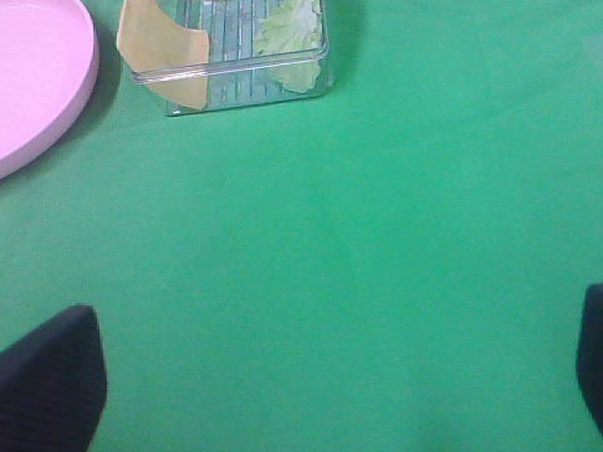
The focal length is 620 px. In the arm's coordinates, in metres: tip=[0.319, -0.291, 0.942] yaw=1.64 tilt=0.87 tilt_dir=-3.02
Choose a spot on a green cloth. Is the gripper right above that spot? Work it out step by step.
Green cloth: pixel (333, 281)
Where the gripper would land: (346, 450)
Gap right in the image ≈ -0.006 m
Gap up in the image ≈ 0.089 m
Image right, in the arm's axes = (cos(yaw), sin(yaw)) = (cos(1.64), sin(1.64)) = (-0.069, 0.998)
Image up, in the arm's axes = (-sin(yaw), cos(yaw)) = (-0.998, -0.069)
Move = gap right · image right + gap up · image up = -0.006 · (-0.069, 0.998) + 0.089 · (-0.998, -0.069) = (-0.088, -0.012) m
New position = tip + move = (0.319, -0.291) + (-0.088, -0.012) = (0.231, -0.303) m
Length of the move = √((-0.088)² + (-0.012)²) = 0.089 m
Lined up (within 0.02 m)? 0.089 ≥ 0.02, so no
